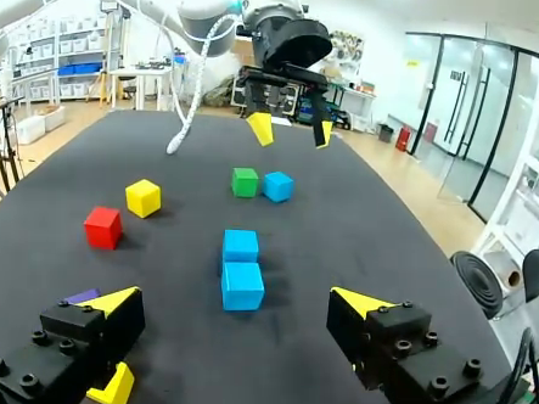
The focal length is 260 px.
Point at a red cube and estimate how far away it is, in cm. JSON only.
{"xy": [104, 223], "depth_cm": 22.3}
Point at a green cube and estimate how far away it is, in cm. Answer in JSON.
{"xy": [243, 177], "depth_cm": 35.0}
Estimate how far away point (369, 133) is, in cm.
433.9
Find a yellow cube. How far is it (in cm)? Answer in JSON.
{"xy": [144, 195], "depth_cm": 27.4}
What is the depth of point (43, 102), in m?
3.529
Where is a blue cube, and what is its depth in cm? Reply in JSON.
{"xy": [241, 278], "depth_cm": 20.0}
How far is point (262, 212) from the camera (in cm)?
33.6
